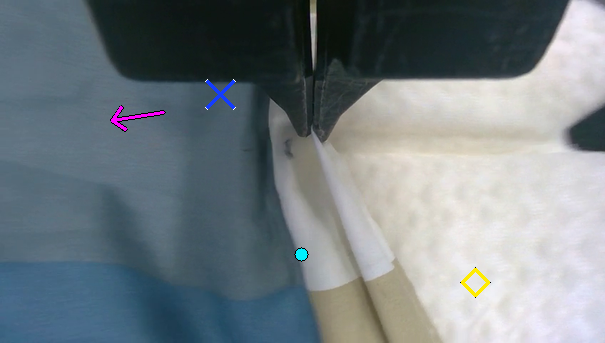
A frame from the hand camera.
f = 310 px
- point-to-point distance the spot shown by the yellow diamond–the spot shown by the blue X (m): 0.153
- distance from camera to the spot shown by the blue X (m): 0.158
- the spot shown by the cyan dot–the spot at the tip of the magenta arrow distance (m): 0.118
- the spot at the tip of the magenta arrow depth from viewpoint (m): 0.158
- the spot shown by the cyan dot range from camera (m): 0.141
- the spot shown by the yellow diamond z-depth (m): 0.142
